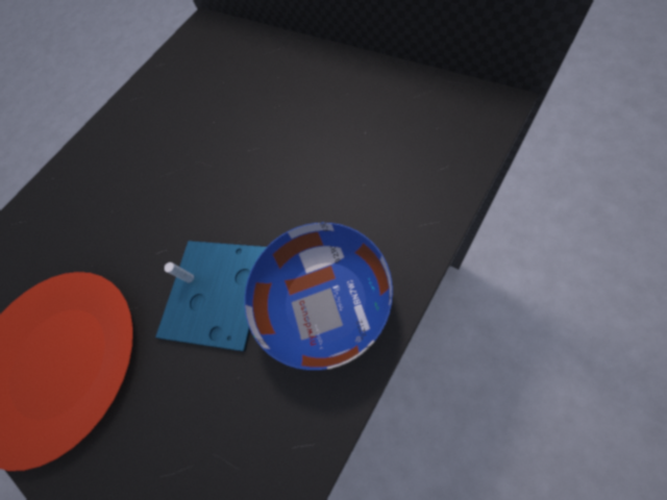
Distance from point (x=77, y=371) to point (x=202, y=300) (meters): 0.202
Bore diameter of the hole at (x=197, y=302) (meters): 0.026
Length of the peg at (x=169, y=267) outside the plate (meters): 0.050
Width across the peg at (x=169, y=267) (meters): 0.014
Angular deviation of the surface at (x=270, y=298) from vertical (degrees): 44
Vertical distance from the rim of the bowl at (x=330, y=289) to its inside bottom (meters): 0.055
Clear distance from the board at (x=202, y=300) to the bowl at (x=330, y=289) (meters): 0.029
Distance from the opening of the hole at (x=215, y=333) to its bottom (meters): 0.005
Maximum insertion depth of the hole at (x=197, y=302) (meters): 0.004
